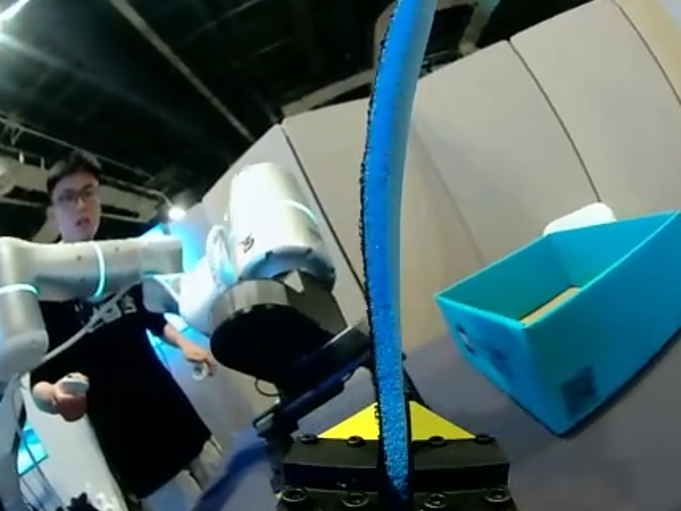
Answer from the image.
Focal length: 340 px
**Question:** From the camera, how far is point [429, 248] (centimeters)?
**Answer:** 172.3 centimeters

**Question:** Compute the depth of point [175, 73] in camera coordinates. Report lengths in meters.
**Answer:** 4.222 meters

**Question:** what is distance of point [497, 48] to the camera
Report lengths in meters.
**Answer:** 1.571 meters

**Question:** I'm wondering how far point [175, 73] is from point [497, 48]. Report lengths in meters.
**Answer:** 4.704 meters

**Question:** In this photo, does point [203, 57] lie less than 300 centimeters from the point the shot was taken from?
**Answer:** no

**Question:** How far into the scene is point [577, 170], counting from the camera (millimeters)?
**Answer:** 1509 millimeters

